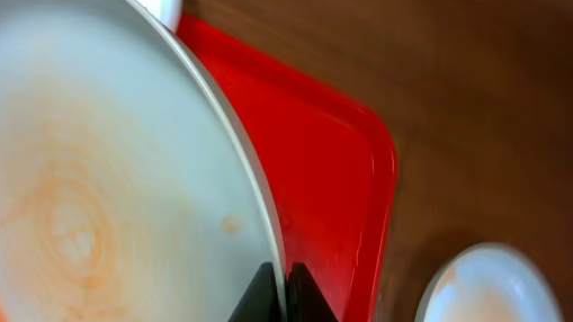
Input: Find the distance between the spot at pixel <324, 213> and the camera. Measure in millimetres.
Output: 297
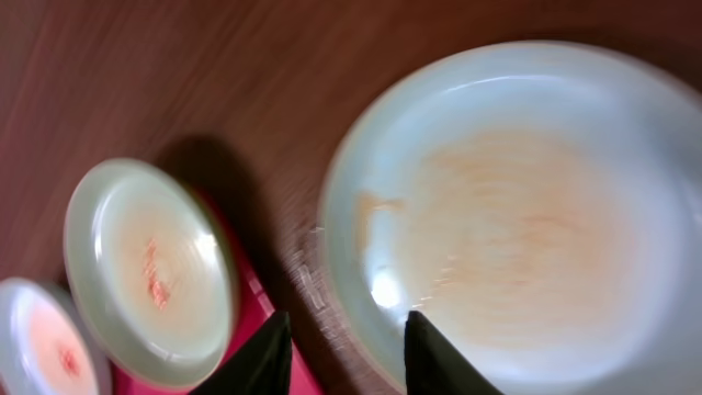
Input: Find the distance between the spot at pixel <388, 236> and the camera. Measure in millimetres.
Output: 207
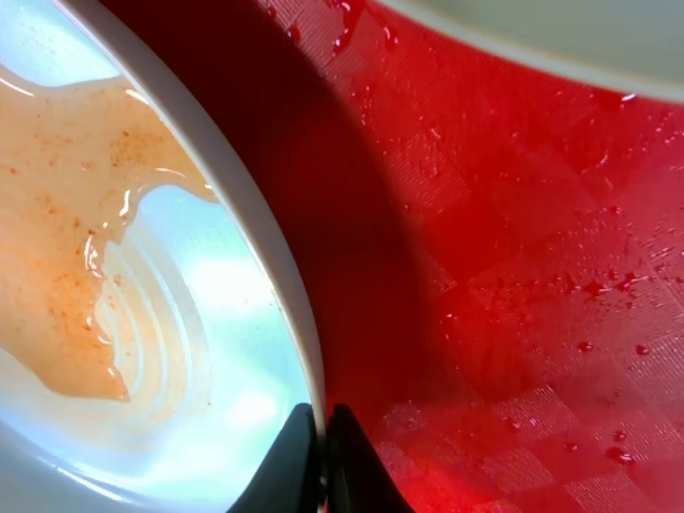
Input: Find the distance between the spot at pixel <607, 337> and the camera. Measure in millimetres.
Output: 80
